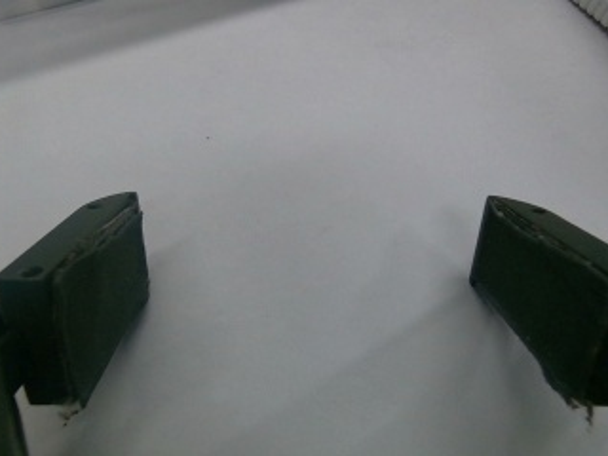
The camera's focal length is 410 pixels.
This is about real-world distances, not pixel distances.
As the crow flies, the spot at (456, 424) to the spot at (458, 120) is 9.6 centimeters.
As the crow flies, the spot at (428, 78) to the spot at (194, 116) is 8.5 centimeters.
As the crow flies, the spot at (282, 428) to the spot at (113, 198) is 6.0 centimeters.
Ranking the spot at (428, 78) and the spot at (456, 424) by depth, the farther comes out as the spot at (428, 78).
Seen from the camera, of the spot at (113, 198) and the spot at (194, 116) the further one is the spot at (194, 116).
